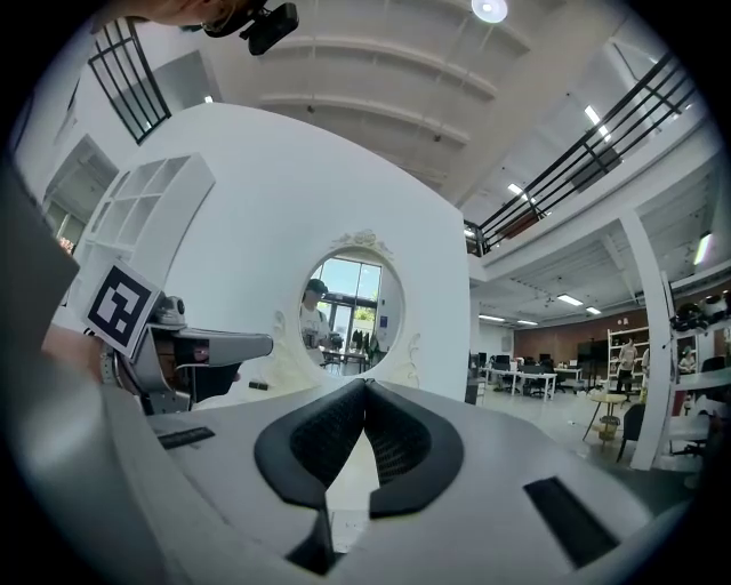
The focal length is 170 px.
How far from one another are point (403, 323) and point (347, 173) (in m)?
0.904

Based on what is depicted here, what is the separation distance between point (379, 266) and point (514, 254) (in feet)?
8.738

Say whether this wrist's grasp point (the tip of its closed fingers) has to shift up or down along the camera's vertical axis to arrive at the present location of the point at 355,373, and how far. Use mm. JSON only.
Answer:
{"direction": "down", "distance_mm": 286}

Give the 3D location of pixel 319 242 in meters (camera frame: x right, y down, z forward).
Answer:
(-0.214, -0.218, 0.744)

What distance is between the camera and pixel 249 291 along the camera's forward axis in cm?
63.5

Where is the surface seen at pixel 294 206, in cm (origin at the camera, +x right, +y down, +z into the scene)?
(-36.1, -42.3, 76.9)

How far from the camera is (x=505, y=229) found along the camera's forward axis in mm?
2577

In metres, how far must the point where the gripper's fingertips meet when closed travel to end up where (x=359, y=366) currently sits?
0.634

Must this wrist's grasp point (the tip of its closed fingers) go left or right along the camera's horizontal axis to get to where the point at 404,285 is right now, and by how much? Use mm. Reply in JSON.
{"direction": "right", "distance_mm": 178}

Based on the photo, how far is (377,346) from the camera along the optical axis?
0.721 m

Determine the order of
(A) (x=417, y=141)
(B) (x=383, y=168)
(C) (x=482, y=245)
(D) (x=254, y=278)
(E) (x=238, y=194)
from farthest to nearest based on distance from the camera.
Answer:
1. (A) (x=417, y=141)
2. (C) (x=482, y=245)
3. (B) (x=383, y=168)
4. (E) (x=238, y=194)
5. (D) (x=254, y=278)

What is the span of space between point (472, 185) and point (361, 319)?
4.595m

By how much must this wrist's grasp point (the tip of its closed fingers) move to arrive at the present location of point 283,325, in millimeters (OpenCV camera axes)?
(-319, 81, 527)

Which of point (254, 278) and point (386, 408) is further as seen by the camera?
point (254, 278)

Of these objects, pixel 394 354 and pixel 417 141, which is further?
pixel 417 141

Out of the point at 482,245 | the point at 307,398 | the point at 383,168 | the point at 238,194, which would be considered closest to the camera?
the point at 307,398

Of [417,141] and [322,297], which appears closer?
[322,297]

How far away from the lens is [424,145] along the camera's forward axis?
3.580 m

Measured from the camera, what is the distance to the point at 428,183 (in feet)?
14.611

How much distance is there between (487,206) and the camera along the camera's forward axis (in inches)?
166.00

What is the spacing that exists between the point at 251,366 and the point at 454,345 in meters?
0.909

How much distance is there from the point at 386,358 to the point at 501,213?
3.635 meters

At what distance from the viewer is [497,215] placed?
2743 millimetres

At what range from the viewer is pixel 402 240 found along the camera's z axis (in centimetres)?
84.3

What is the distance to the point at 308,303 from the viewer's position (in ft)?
2.298

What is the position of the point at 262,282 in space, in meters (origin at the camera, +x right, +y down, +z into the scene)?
(-0.436, -0.035, 0.654)

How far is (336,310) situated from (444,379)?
61.0 centimetres
